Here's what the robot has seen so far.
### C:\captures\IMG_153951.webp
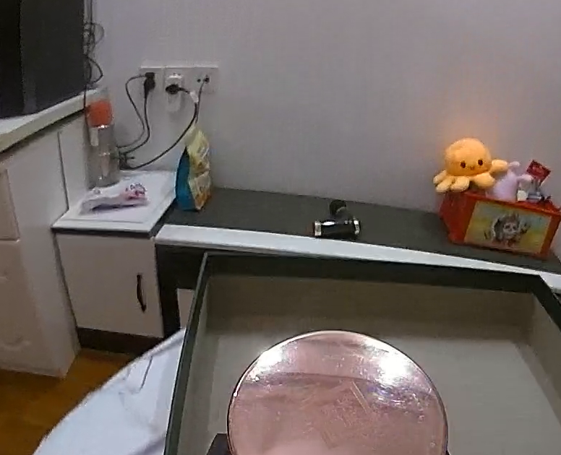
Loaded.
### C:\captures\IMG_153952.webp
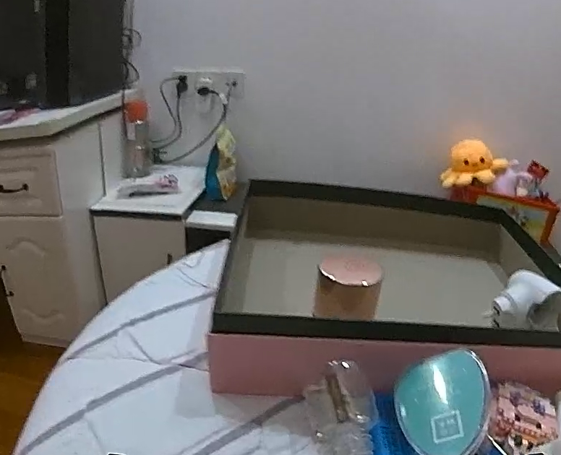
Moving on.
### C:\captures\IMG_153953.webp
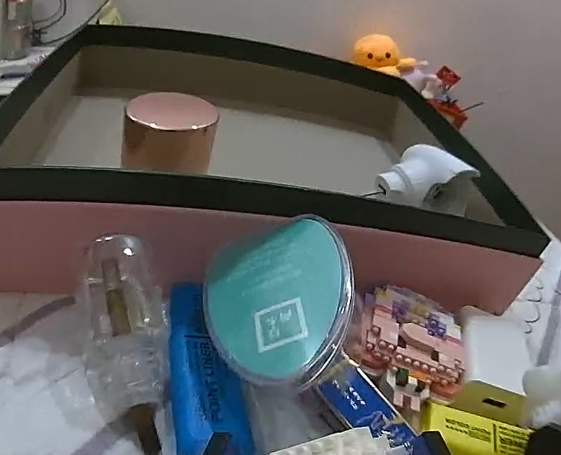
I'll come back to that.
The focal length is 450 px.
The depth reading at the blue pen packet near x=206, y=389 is 5.6 in.
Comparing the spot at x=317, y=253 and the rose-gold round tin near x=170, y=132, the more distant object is the rose-gold round tin near x=170, y=132.
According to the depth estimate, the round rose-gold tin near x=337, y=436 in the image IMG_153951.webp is 3.1 in from the camera.
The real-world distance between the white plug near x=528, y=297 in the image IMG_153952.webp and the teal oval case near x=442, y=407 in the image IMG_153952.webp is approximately 6.1 in.
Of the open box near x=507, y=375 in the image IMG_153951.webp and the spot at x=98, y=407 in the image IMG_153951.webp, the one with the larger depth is the open box near x=507, y=375 in the image IMG_153951.webp.
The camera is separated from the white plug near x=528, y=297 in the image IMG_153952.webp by 12.1 in.
